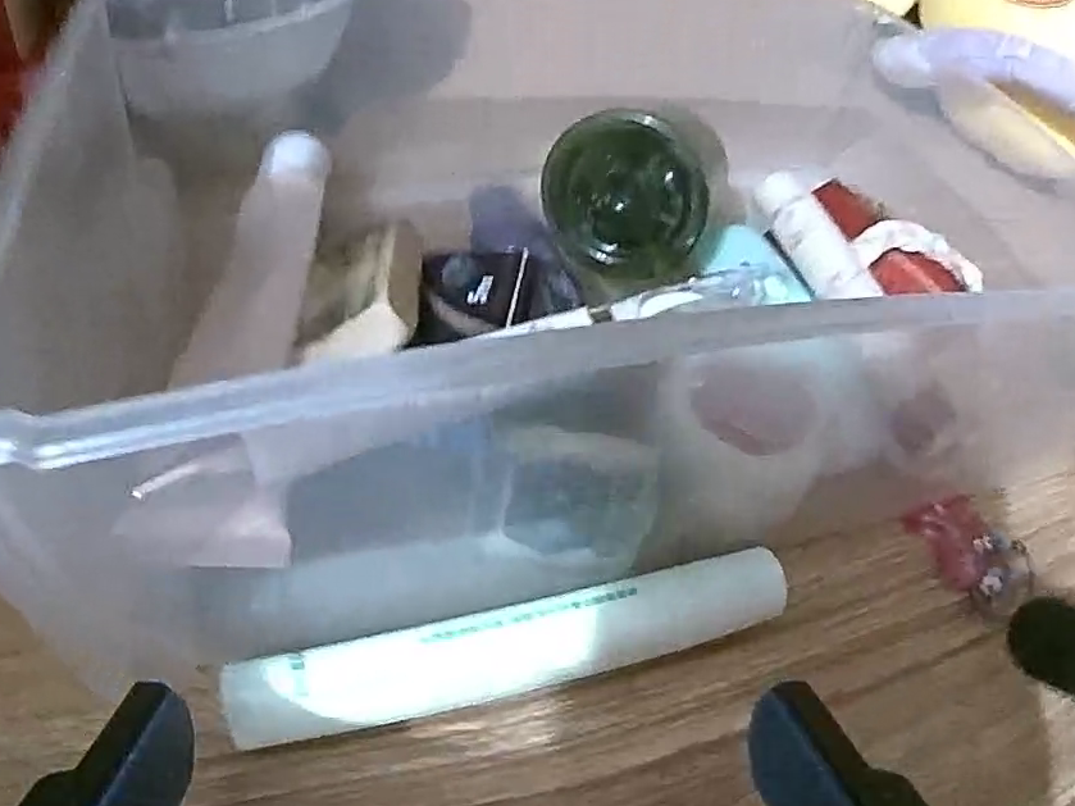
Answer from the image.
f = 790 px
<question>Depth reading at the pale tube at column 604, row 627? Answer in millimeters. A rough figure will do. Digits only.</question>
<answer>137</answer>
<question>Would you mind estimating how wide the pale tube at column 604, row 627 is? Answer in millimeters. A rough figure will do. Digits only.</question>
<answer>15</answer>
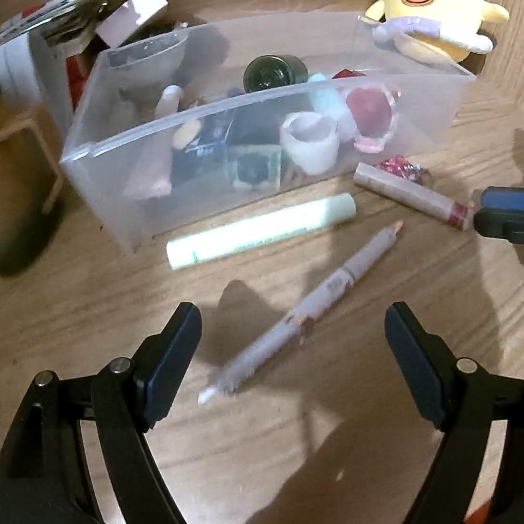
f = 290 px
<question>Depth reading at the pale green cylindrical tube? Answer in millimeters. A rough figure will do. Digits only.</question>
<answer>157</answer>
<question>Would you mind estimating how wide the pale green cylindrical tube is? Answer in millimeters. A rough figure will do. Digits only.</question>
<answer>16</answer>
